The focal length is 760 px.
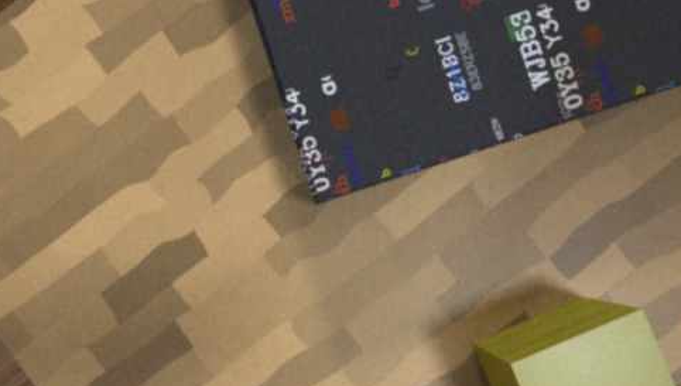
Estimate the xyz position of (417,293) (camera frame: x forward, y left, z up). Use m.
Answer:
(0.269, -0.027, -0.035)

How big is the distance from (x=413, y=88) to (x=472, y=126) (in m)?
0.022

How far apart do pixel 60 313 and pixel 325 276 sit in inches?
3.71

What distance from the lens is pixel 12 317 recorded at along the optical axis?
0.837 ft

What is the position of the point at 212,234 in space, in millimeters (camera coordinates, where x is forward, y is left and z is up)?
(263, 45, -14)

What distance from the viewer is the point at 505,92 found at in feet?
0.812

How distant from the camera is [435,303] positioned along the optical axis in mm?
270

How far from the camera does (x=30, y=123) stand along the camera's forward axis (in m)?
0.259

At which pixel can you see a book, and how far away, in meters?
(516, 16), 0.249 meters

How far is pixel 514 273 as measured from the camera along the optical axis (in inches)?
10.74

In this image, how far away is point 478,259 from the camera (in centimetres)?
27.2

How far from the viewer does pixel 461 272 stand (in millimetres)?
271

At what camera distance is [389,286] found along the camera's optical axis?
0.880ft
